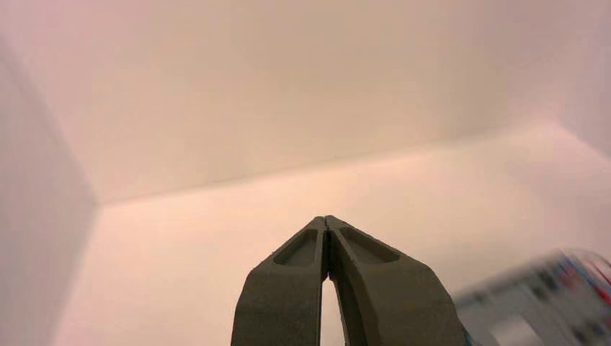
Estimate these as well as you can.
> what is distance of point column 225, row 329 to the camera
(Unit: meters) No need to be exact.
0.45
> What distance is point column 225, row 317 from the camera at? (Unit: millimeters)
468
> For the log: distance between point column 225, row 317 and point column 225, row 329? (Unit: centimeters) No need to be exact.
2
